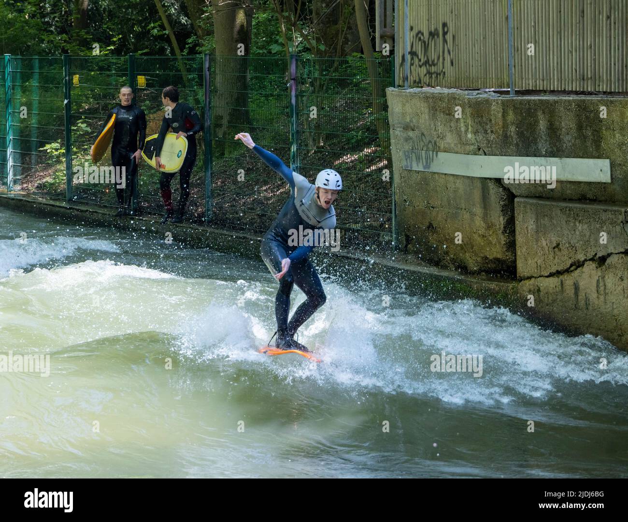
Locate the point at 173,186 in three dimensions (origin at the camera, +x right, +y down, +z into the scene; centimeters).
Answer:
(-235, -124, 1490)

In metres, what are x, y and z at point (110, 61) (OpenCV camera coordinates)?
(-3.40, -3.34, 14.91)

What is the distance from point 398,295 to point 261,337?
2145 millimetres

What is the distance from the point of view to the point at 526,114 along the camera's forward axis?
948 cm

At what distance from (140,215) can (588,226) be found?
8.19 m

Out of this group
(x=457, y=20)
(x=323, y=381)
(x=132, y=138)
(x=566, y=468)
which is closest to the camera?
(x=566, y=468)

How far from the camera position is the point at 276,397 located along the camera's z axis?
795 cm

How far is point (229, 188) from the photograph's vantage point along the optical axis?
13867mm

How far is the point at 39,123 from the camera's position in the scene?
1648cm

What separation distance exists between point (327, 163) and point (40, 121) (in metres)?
6.71

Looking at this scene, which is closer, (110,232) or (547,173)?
(547,173)

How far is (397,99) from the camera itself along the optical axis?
36.4ft

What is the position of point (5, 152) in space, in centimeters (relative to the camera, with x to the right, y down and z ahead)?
(-607, -214, 1755)

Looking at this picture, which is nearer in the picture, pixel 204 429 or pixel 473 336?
pixel 204 429

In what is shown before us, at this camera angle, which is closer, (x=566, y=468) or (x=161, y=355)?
(x=566, y=468)

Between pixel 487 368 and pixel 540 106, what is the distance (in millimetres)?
2887

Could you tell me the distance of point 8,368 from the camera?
8422 mm

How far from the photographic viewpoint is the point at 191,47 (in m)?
25.7

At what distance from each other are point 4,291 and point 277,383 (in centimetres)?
446

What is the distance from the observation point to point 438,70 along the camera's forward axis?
432 inches

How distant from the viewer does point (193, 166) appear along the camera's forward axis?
13914 mm

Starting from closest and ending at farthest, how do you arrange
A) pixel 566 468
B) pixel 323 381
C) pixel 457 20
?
pixel 566 468
pixel 323 381
pixel 457 20

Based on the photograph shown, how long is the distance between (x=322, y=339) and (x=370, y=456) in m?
2.88
